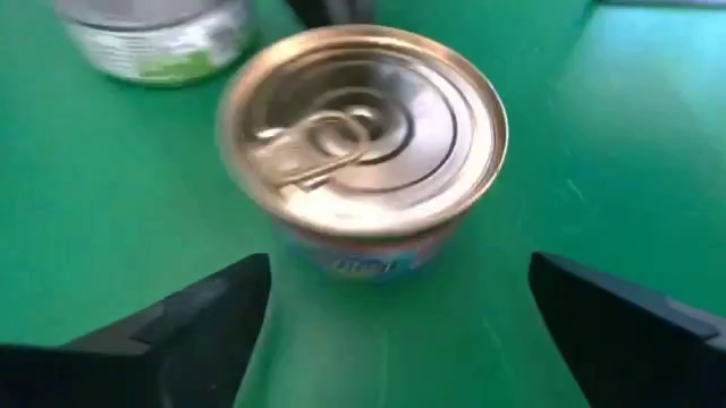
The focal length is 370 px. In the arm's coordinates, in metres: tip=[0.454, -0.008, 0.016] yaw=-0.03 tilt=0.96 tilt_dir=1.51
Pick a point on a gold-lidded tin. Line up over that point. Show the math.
Gold-lidded tin: pixel (363, 143)
Spot straight below the gripper: (405, 268)
Offset right in the picture ≈ -0.013 m
Offset up in the picture ≈ 0.031 m
Picture right, in the arm's axes = (cos(yaw), sin(yaw)) = (cos(-0.03), sin(-0.03)) = (1.000, -0.030)
Picture up, in the arm's axes = (-sin(yaw), cos(yaw)) = (0.030, 1.000)
Move = offset right × picture right + offset up × picture up = -0.013 × (1.000, -0.030) + 0.031 × (0.030, 1.000) = (-0.012, 0.031) m
Goal = tip + move = (0.454, -0.008) + (-0.012, 0.031) = (0.442, 0.023) m
Length of the move = √((-0.012)² + 0.031²) = 0.033 m
Lined up to begin with (within 0.02 m)? 0.033 ≥ 0.02, so no
